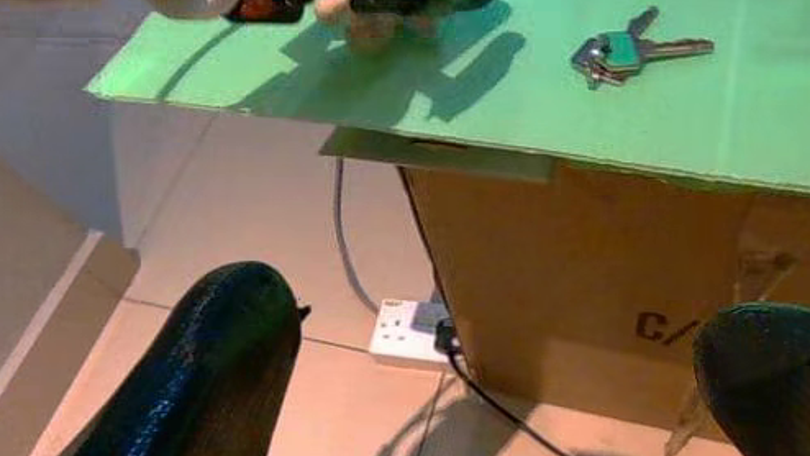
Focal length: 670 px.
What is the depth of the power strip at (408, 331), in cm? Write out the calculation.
True span: about 8.2 cm
Opposite edges: (373, 331), (435, 331)
Span in the image = 435 - 373 = 62 px
Distance = focal length * true span / span in the image = 670 * 8.2 / 62 = 88.6 cm
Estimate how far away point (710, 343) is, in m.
0.097
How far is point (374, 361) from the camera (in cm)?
86.5
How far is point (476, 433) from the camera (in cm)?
79.6
